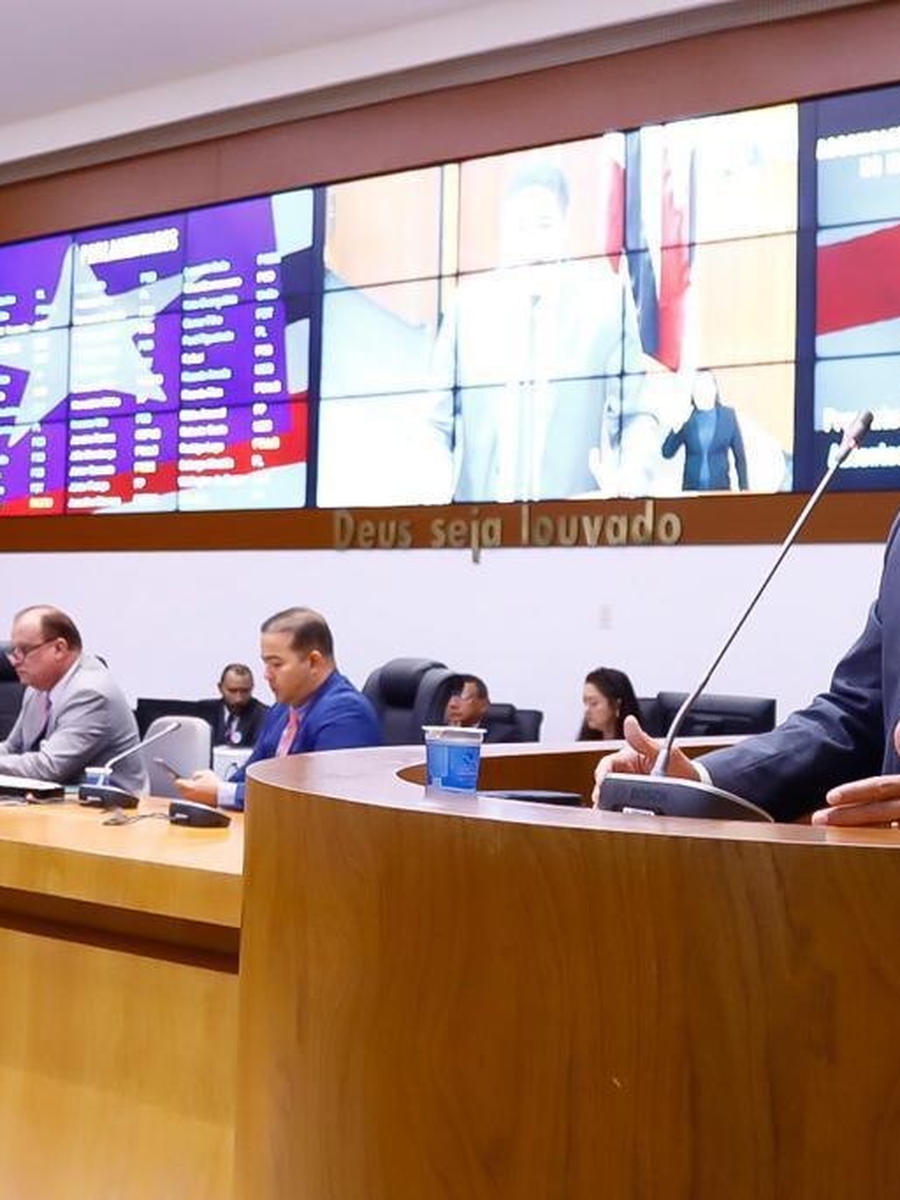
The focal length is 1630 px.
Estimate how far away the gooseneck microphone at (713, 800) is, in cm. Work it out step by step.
Edges: (872, 417), (602, 806)
True span across the view ≈ 43.6 cm
Span in the image = sqrt((872 - 602)^2 + (806 - 417)^2) = 474 px
Depth = focal length * true span / span in the image = 1630 * 43.6 / 474 = 149.9 cm
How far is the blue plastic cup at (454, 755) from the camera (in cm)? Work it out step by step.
Edges: (454, 726), (454, 792)
True span across the view ≈ 6.7 cm
Span in the image = 792 - 726 = 66 px
Depth = focal length * true span / span in the image = 1630 * 6.7 / 66 = 165.5 cm
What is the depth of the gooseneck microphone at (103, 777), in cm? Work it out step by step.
Edges: (160, 719), (108, 808)
True span across the view ≈ 18.8 cm
Span in the image = sqrt((160 - 108)^2 + (808 - 719)^2) = 103 px
Depth = focal length * true span / span in the image = 1630 * 18.8 / 103 = 297.5 cm
